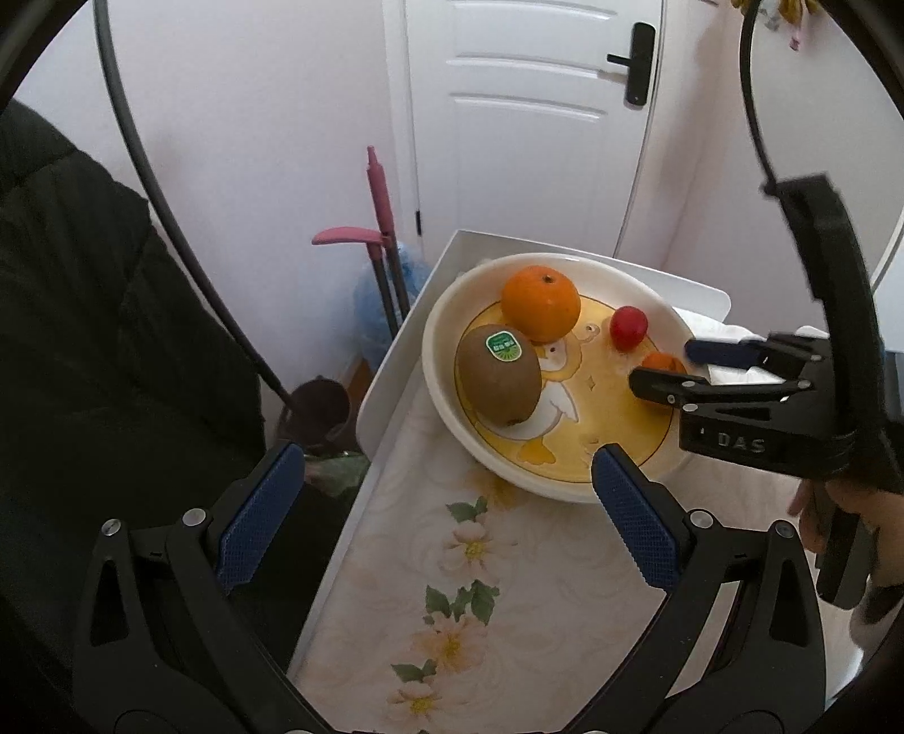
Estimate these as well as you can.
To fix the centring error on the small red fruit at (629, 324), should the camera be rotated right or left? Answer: right
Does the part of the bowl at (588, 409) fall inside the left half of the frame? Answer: no
